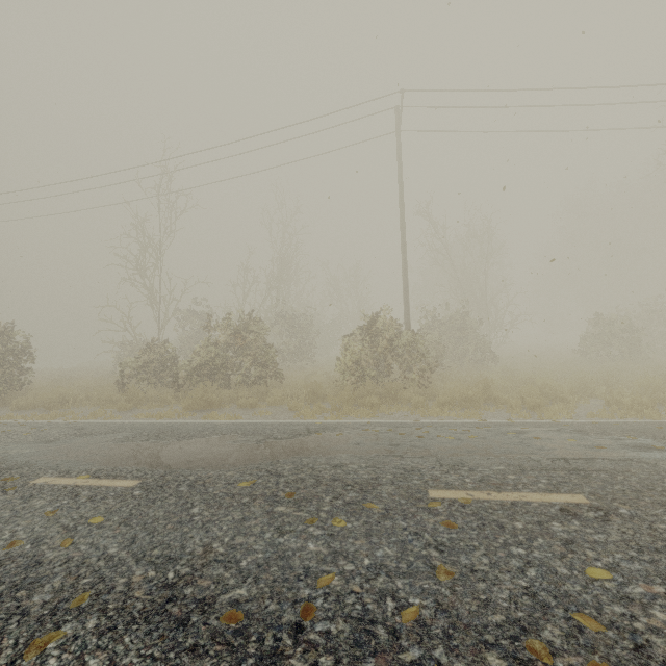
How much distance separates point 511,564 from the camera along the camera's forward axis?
2.42 meters

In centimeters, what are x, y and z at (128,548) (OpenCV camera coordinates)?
(-172, 182, 281)

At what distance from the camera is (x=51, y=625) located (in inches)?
82.0

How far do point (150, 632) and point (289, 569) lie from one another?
0.91m

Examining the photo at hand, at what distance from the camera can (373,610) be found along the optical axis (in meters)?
2.08

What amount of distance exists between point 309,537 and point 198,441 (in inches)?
148

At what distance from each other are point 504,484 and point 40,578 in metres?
4.26

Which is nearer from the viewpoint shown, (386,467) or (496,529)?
(496,529)

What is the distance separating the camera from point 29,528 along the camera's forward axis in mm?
3201

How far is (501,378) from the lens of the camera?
37.4ft

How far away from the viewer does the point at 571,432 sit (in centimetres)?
565

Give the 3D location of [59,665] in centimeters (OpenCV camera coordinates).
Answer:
(-150, 182, 183)

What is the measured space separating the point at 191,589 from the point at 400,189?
15368 millimetres

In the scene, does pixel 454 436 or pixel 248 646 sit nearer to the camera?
pixel 248 646

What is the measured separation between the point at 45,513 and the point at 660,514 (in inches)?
232

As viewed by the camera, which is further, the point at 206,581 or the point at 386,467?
the point at 386,467

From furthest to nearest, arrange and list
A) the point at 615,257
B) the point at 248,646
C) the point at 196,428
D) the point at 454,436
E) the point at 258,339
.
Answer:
the point at 615,257
the point at 258,339
the point at 196,428
the point at 454,436
the point at 248,646

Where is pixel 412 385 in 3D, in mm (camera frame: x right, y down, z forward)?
(2602, 1717, 10883)

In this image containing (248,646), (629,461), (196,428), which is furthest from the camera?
(196,428)

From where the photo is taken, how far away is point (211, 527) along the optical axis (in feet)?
10.1

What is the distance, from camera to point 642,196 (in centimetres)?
3109

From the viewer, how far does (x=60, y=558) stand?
2.72 meters
